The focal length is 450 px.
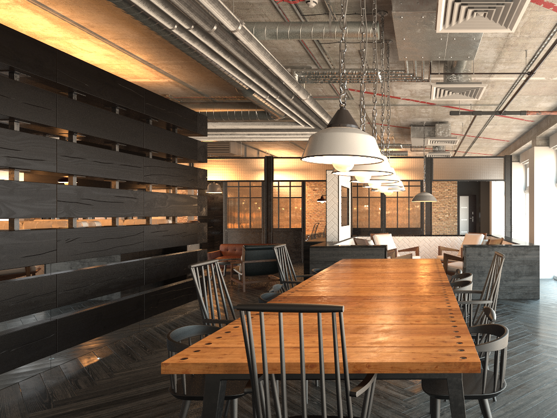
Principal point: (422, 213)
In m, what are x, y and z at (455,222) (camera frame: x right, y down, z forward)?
(1.16, 0.33, 15.95)

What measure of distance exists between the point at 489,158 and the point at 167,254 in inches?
298

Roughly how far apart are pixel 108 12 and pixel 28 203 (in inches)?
69.8

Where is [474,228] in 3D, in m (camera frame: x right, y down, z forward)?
(2.15, 0.62, 18.46)

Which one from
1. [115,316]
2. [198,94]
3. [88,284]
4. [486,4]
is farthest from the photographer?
[198,94]

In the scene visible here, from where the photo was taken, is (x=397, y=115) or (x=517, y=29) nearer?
(x=517, y=29)

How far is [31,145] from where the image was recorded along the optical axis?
11.9ft

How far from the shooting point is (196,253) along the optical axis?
20.6ft

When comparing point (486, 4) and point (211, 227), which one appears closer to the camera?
point (486, 4)

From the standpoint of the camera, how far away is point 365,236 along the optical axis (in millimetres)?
10415

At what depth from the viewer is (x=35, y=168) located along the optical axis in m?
3.66

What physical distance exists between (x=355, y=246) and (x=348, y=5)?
3877 millimetres

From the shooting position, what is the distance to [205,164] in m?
11.2

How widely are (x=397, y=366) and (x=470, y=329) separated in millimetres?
927

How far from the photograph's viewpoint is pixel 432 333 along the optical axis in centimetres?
200

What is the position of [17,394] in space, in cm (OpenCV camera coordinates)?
(-298, 133, 333)

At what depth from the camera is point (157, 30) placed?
3608 mm

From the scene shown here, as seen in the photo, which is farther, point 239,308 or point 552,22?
point 552,22

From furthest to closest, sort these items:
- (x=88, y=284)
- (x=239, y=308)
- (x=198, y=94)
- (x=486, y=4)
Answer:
(x=198, y=94), (x=88, y=284), (x=486, y=4), (x=239, y=308)

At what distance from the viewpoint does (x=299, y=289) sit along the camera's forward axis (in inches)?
125

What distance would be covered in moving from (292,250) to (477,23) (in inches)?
394

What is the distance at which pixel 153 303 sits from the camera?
527 centimetres

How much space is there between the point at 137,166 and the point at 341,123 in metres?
4.13
